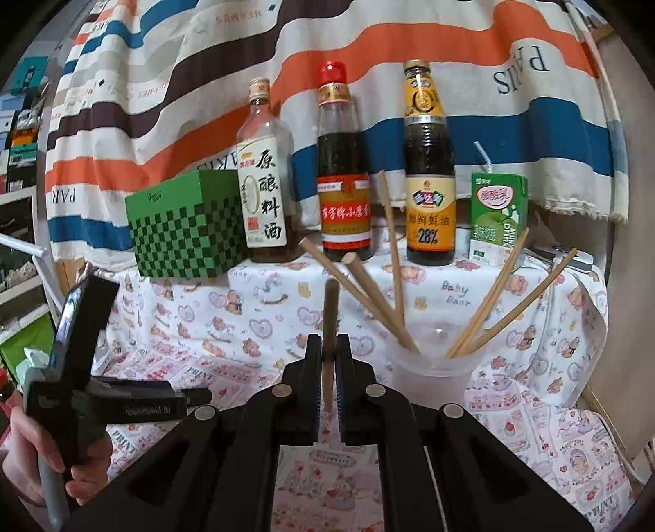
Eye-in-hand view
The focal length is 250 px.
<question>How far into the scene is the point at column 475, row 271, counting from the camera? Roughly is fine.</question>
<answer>about 24 cm</answer>
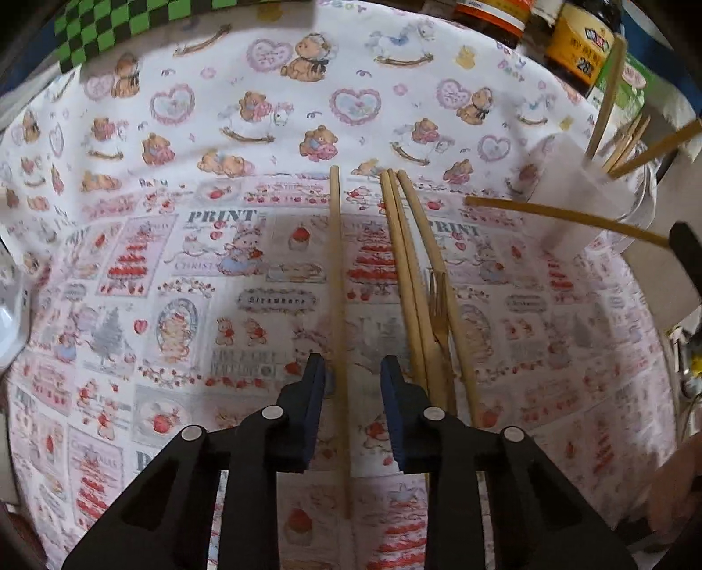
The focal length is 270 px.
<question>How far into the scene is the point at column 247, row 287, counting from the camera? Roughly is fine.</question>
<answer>about 15 cm</answer>
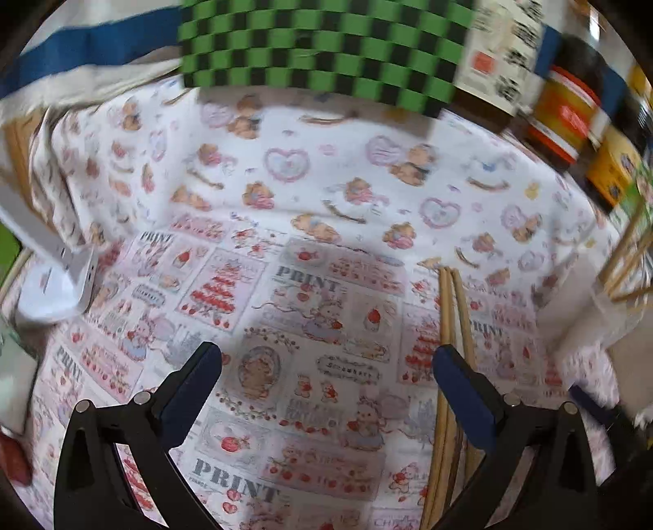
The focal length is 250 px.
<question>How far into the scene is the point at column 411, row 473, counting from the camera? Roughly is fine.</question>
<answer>about 12 cm</answer>
